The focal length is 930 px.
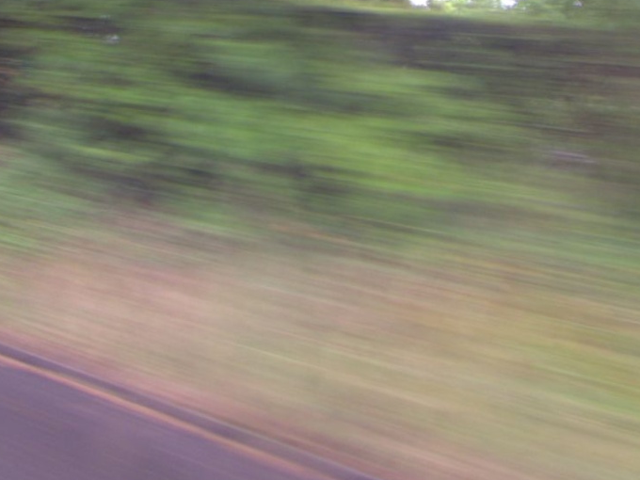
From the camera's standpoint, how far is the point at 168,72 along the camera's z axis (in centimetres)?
569

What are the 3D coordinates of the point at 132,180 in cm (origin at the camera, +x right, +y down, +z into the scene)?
(-126, -39, 616)

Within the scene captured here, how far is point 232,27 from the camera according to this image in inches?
204

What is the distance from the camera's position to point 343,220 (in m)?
5.33

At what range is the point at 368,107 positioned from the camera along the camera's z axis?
542 centimetres

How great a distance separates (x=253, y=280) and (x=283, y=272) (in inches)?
6.9

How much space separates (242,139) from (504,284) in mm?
1657

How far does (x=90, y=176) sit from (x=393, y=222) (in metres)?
2.04

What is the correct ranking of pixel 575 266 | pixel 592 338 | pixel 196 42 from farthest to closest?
pixel 196 42 > pixel 575 266 > pixel 592 338

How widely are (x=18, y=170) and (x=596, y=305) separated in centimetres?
437

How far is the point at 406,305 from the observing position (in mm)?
4781

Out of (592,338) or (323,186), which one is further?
(323,186)

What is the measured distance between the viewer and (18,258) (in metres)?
5.91

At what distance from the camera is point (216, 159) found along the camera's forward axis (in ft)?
16.4

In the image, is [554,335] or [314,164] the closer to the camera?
[554,335]

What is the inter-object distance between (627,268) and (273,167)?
1.89 meters

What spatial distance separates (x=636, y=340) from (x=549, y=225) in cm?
75

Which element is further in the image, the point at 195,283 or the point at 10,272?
the point at 10,272

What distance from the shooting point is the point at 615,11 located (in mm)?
4952

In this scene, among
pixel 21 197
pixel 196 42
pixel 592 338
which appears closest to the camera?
pixel 592 338

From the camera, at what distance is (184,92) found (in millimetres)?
5855

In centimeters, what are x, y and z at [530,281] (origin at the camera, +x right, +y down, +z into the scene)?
(104, 19, 467)

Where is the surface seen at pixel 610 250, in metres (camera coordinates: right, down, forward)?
(1.45, 0.04, 4.73)
